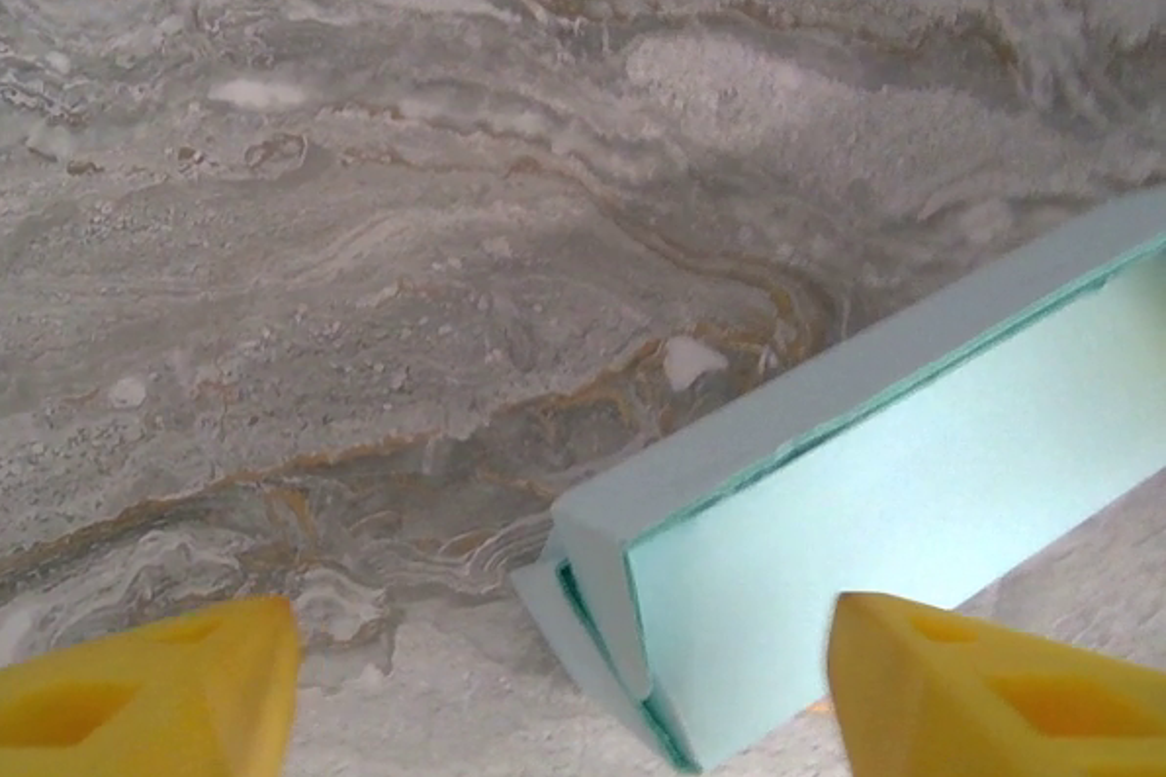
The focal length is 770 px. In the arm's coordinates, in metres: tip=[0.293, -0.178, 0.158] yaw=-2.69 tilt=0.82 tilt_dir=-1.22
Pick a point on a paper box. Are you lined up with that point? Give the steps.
Paper box: pixel (934, 449)
Going straight down, the gripper lands at: (510, 643)
Offset right in the picture ~ 0.065 m
Offset up in the picture ~ 0.031 m
Picture right, in the arm's axes = (cos(yaw), sin(yaw)) = (cos(-2.69), sin(-2.69)) = (-0.900, -0.436)
Picture up, in the arm's axes = (-sin(yaw), cos(yaw)) = (0.436, -0.900)
Move = offset right * picture right + offset up * picture up = 0.065 * (-0.900, -0.436) + 0.031 * (0.436, -0.900) = (-0.045, -0.056) m
New position = tip + move = (0.293, -0.178) + (-0.045, -0.056) = (0.248, -0.234) m
Distance to move = sqrt((-0.045)**2 + (-0.056)**2) = 0.072 m
Lined up (within 0.02 m)? 0.072 >= 0.02, so no
